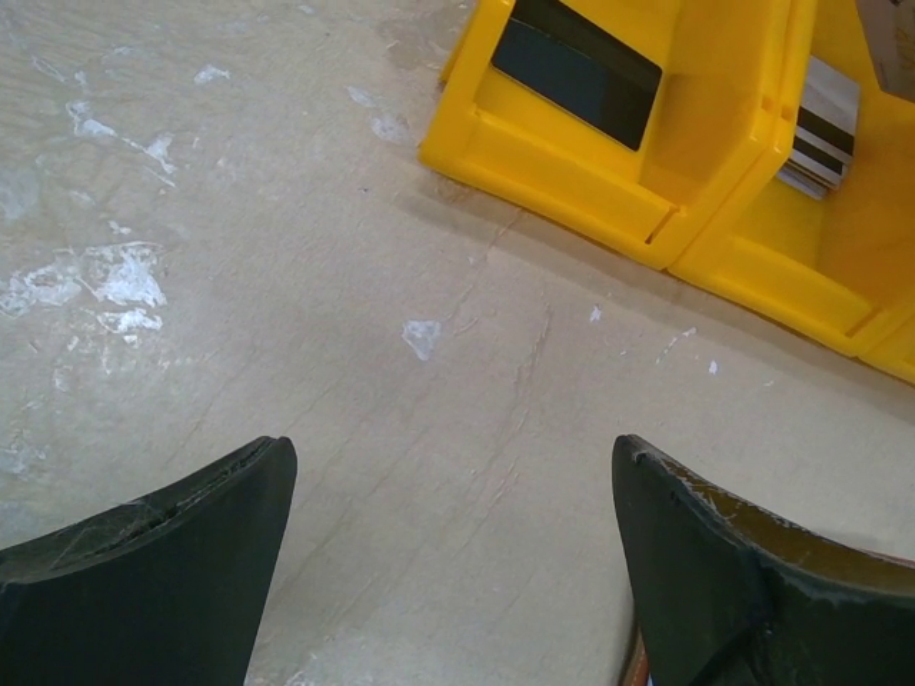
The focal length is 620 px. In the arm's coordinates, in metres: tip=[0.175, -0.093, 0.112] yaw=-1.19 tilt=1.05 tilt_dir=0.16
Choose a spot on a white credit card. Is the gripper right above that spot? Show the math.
White credit card: at (904, 79)
Where the gripper would land: (366, 456)
Offset right in the image ≈ 0.231 m
Offset up in the image ≈ 0.176 m
Image right, in the arm's axes = (cos(yaw), sin(yaw)) = (cos(-1.19), sin(-1.19)) = (0.372, -0.928)
Image up, in the arm's axes = (-sin(yaw), cos(yaw)) = (0.928, 0.372)
Move = offset right × image right + offset up × image up = 0.231 × (0.372, -0.928) + 0.176 × (0.928, 0.372) = (0.249, -0.149) m
Target = tip + move = (0.175, -0.093) + (0.249, -0.149) = (0.424, -0.242) m
Length of the move = √(0.249² + (-0.149)²) = 0.290 m
Lined up (within 0.02 m)? 0.290 ≥ 0.02, so no
